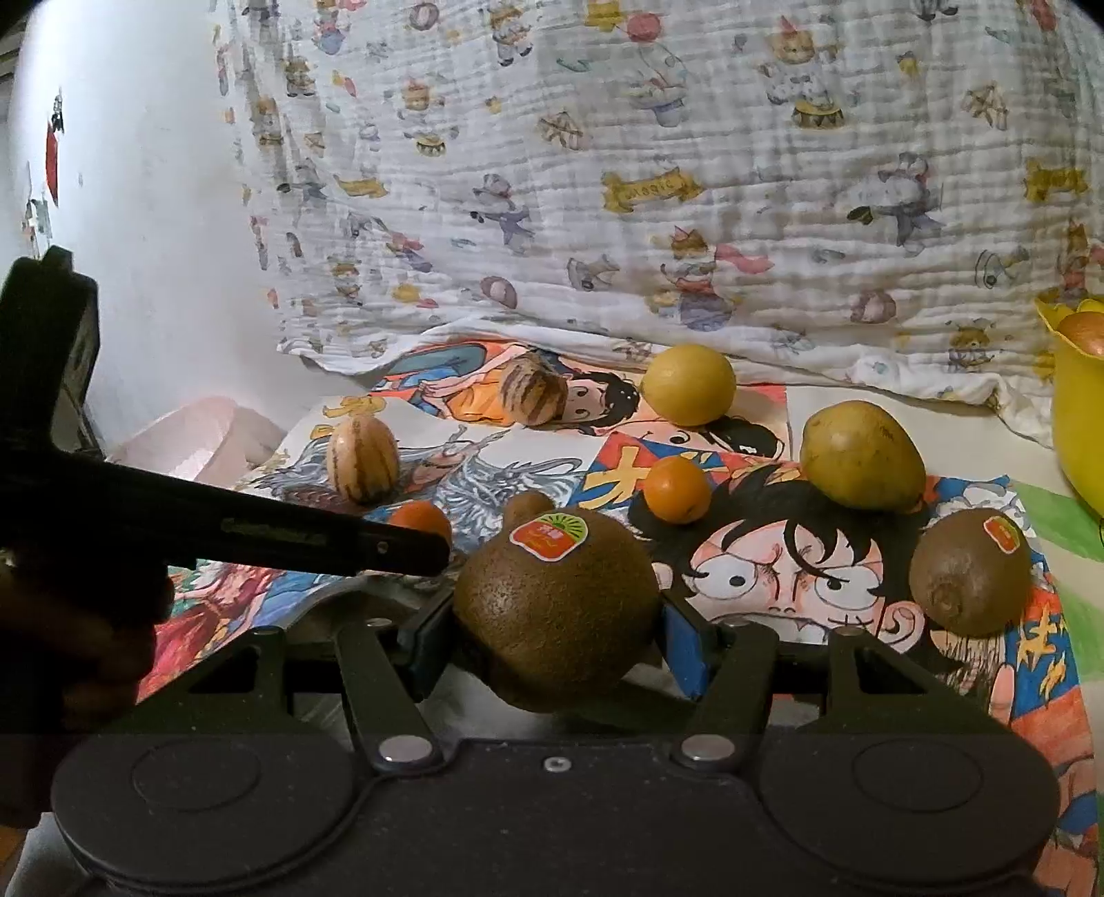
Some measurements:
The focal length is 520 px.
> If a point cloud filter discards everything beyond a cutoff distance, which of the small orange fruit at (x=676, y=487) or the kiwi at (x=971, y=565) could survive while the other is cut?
the kiwi
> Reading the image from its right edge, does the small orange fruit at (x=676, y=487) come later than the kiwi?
yes
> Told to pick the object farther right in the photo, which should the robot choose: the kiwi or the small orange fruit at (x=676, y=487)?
the kiwi
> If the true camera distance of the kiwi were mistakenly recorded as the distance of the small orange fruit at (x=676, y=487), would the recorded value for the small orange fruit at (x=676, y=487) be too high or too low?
too low
